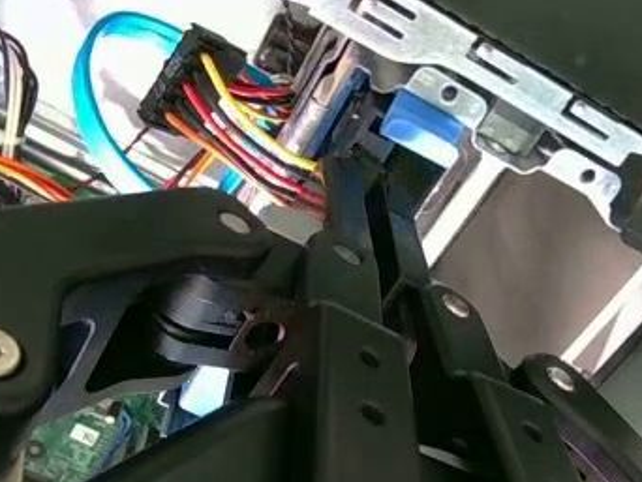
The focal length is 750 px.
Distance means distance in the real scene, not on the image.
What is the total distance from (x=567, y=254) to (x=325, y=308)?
142mm

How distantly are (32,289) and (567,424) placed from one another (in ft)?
0.254

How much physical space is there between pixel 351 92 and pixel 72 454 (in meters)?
0.303

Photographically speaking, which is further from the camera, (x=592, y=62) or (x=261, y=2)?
(x=261, y=2)

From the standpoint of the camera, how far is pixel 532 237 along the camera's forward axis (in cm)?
26.3

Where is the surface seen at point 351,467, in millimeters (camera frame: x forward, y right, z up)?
(74, 3, -23)

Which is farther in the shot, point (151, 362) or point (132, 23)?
point (132, 23)

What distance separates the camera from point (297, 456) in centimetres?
7.8

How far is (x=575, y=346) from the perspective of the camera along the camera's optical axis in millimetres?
173

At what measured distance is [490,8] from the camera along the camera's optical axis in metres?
0.132

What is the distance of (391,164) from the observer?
16.6 cm

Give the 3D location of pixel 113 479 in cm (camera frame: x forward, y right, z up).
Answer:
(6.9, -2.0, -2.3)

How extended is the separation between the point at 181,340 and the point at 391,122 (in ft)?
0.225

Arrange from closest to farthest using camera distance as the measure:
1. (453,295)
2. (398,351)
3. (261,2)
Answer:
(398,351), (453,295), (261,2)

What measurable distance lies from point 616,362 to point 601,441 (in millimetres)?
66

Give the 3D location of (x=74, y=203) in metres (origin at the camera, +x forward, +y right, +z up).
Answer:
(0.096, -0.032, 0.005)

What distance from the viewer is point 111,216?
0.098 meters

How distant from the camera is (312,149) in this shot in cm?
17.2

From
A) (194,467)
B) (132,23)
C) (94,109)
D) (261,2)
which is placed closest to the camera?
(194,467)

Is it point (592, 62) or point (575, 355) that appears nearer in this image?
point (592, 62)

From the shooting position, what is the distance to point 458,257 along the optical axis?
32.3 centimetres

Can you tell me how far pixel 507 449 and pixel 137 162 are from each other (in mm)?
272

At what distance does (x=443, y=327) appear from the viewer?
0.391ft
